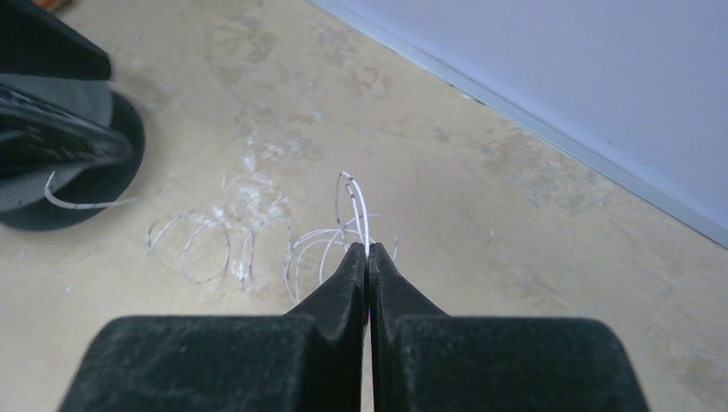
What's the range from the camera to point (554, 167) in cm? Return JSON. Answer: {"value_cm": 45.4}
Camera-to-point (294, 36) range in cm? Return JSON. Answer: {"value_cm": 51.4}
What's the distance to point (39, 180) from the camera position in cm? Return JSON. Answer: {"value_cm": 36.4}
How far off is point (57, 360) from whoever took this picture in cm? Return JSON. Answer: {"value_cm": 37.2}
